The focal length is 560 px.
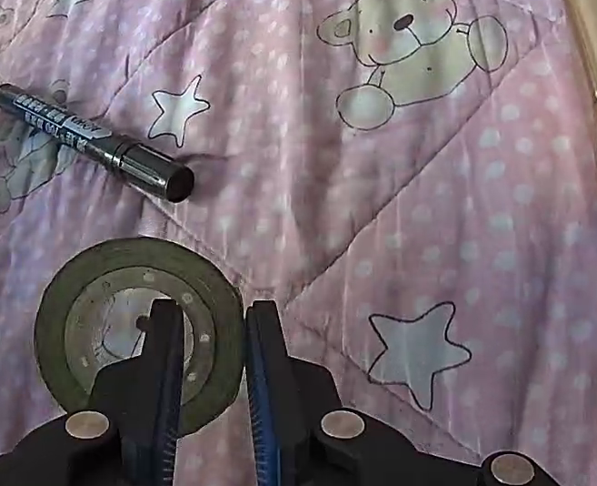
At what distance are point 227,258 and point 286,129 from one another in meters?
0.046

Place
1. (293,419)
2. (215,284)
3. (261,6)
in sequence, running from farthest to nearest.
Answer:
(261,6), (215,284), (293,419)

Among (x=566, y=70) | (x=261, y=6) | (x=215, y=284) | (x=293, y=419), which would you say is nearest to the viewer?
(x=293, y=419)

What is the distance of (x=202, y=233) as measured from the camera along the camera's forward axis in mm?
181

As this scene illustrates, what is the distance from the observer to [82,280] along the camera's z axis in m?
0.121

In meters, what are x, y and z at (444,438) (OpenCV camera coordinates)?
(0.039, 0.050, 0.135)

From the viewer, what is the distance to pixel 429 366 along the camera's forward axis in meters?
0.143

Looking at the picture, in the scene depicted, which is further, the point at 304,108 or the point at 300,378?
the point at 304,108

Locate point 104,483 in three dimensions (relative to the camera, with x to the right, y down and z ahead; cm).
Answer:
(-2.6, 3.5, 7.2)

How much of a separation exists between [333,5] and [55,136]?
124mm

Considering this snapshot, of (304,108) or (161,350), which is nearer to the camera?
(161,350)

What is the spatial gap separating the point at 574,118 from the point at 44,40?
247 mm

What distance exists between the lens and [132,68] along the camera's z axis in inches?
8.45

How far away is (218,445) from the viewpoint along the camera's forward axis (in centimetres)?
15.6

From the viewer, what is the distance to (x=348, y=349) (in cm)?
15.2

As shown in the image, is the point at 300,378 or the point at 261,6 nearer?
the point at 300,378

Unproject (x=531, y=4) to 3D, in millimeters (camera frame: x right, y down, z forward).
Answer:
(79, -74, 160)

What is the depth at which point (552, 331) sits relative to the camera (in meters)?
0.133

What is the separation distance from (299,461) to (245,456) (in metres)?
0.081

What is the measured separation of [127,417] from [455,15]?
156 millimetres

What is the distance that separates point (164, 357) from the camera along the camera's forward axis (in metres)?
0.100

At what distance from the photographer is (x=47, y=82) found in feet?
0.794

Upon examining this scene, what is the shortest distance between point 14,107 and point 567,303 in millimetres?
234
